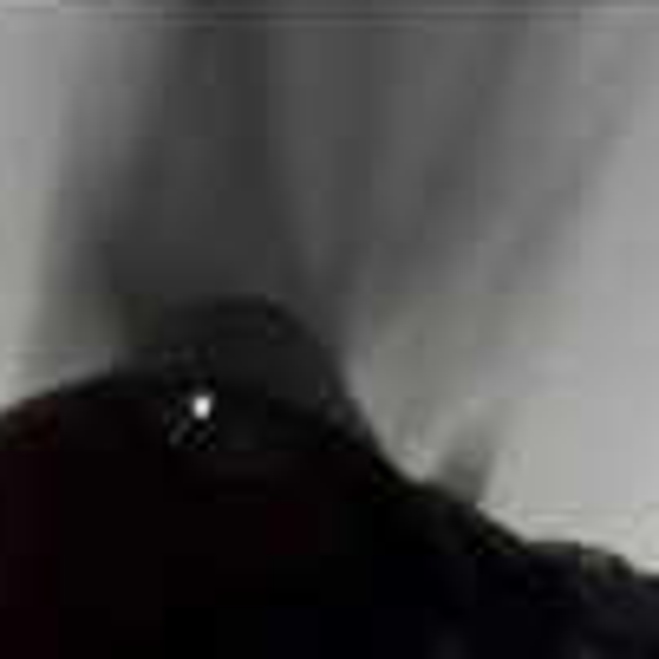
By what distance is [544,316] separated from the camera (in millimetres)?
258

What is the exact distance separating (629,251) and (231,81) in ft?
0.437

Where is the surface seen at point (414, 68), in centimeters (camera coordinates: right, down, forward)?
(2.3, -7.2, 23.1)

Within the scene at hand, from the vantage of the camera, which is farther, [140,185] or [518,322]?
[518,322]

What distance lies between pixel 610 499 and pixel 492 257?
100 millimetres

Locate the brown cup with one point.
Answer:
(159, 564)

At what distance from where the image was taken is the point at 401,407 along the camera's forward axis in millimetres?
255

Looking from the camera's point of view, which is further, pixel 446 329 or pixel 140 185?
pixel 446 329

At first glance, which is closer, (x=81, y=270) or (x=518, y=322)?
(x=81, y=270)

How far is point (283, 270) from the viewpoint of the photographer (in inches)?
9.31

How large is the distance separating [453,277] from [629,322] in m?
0.063

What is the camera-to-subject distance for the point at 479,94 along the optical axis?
0.776ft

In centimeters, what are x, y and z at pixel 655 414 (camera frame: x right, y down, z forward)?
(11.0, 3.0, 27.6)

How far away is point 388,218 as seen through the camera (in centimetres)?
24.0

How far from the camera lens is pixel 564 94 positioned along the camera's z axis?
9.51 inches

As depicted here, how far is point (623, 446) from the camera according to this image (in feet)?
0.907

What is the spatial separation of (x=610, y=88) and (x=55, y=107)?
0.158 m

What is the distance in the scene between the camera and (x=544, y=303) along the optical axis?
0.843ft
